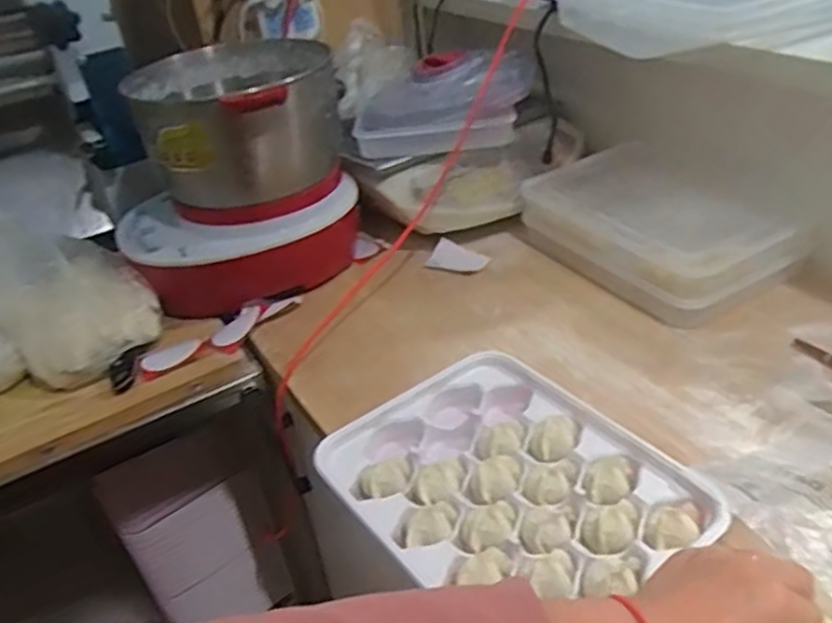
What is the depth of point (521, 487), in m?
0.576
